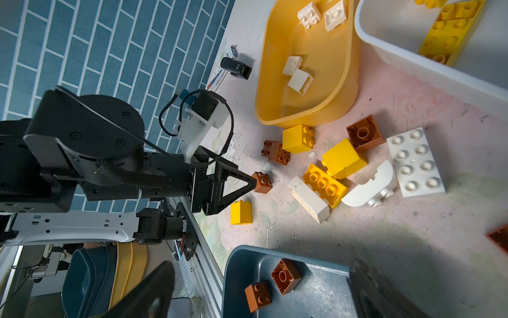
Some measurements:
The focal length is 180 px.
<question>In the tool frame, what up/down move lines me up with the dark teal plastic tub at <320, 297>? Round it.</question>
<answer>16 centimetres down.</answer>
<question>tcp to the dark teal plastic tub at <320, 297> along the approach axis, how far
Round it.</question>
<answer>8 centimetres.</answer>
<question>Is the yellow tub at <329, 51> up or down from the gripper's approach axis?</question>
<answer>Up.</answer>
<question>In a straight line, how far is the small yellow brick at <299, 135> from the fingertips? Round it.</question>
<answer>22 centimetres.</answer>
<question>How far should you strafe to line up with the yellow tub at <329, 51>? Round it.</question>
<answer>13 centimetres right.</answer>
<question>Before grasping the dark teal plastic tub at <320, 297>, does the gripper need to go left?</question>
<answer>No.</answer>
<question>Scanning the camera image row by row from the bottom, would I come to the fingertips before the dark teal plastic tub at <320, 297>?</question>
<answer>No.</answer>
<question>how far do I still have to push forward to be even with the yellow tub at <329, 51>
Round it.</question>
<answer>29 centimetres.</answer>
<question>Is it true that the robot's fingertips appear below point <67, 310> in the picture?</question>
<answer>No.</answer>
